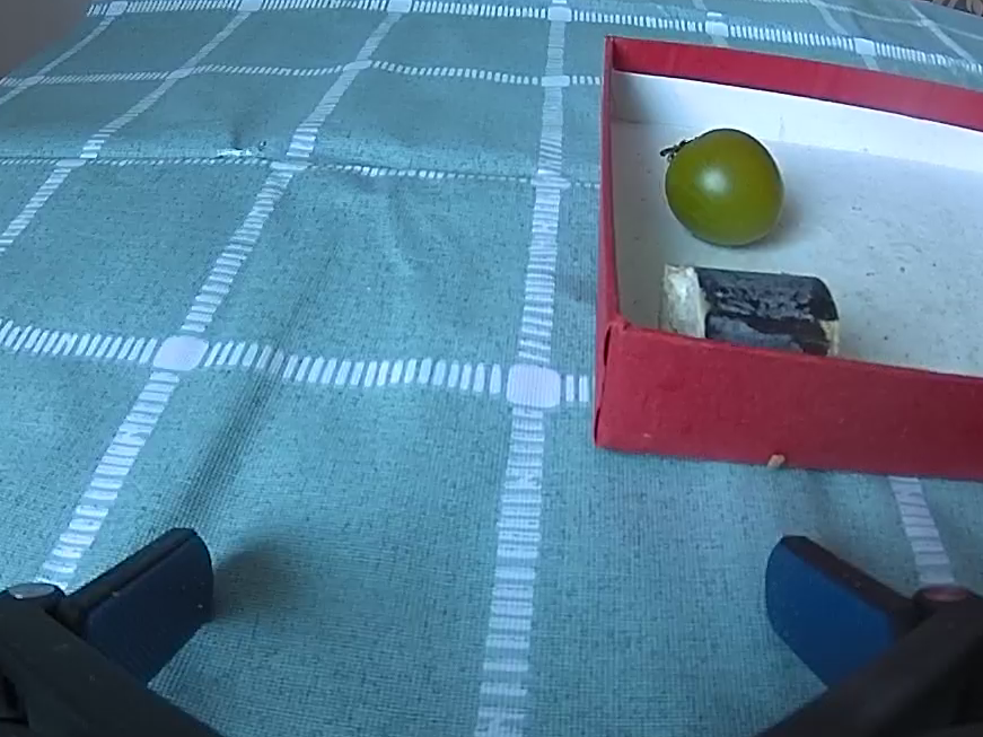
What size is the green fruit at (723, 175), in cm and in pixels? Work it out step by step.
Physical span ≈ 3.5 cm
Edges: (723, 129), (723, 245)
Apparent span = 245 − 129 = 116 px
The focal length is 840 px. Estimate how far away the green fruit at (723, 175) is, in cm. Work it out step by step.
Distance from the camera = focal length × physical span / apparent span = 840 × 3.5 / 116 = 25.3 cm
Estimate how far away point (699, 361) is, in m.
0.16
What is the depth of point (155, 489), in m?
0.17
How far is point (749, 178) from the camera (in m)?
0.23
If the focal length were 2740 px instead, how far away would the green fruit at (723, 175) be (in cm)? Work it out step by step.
Distance from the camera = focal length × physical span / apparent span = 2740 × 3.5 / 116 = 82.7 cm
